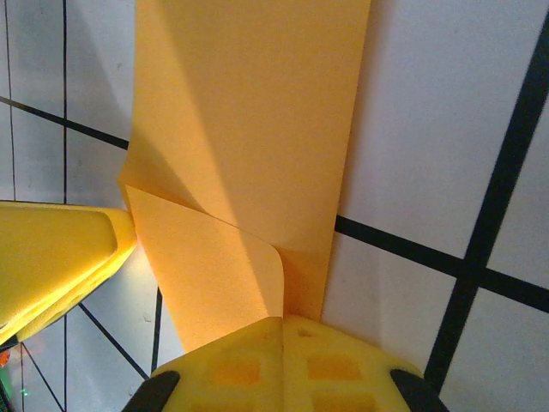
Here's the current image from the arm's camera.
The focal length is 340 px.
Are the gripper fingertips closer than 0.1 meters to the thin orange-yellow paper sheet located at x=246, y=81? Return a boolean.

True

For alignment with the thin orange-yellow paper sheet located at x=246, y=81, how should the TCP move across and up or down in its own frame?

Left by 0.010 meters and up by 0.062 meters

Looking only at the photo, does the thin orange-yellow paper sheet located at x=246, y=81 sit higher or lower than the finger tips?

Higher

